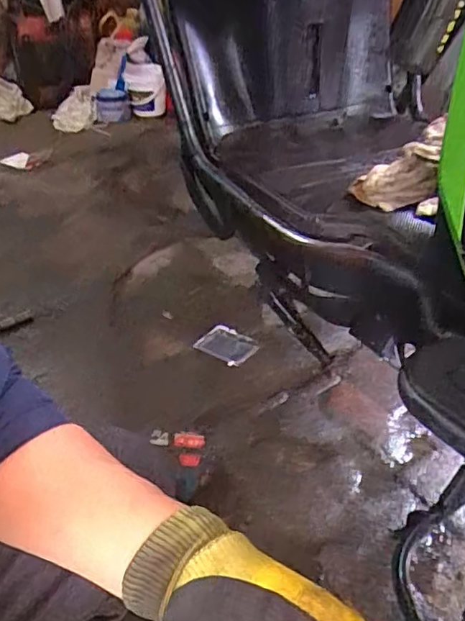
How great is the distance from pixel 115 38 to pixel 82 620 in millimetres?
2436

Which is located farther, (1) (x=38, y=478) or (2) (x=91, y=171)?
(2) (x=91, y=171)

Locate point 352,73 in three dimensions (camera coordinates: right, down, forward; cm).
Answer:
(22.1, -43.6, 106.4)

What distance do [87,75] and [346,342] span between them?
1.70 m

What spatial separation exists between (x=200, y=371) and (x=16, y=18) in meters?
1.83

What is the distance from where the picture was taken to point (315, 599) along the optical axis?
0.27 m

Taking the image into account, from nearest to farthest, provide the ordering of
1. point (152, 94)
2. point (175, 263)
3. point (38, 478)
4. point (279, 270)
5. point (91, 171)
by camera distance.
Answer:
point (38, 478)
point (279, 270)
point (175, 263)
point (91, 171)
point (152, 94)

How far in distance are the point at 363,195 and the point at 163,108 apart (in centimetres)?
159.2

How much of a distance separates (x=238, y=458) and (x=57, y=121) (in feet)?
5.46

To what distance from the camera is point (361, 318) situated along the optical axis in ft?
2.42

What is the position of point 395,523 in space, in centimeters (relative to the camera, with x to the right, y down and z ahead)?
(23.4, 30.6, 78.8)

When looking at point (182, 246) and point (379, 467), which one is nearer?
point (379, 467)

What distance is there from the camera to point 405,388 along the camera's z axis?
0.41 m

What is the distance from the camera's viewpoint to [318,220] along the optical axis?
2.330 feet

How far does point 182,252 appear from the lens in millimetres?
1370

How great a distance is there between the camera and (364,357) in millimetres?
1106

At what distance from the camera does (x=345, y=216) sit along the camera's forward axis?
0.71 metres

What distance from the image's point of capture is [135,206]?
1565 millimetres

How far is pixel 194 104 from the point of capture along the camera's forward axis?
97.6 centimetres

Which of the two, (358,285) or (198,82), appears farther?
(198,82)

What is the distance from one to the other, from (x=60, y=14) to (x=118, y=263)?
52.93 inches

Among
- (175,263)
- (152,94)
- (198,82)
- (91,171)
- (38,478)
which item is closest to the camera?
(38,478)

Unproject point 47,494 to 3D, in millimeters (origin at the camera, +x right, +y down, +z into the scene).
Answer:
(-112, 112, 332)
